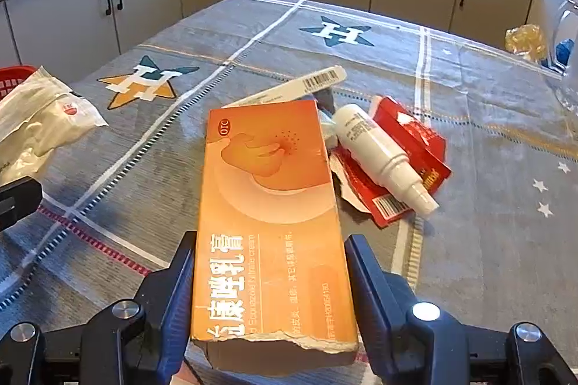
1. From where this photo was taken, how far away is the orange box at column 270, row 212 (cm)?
11.6 centimetres
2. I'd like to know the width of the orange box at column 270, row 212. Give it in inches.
1.8 inches
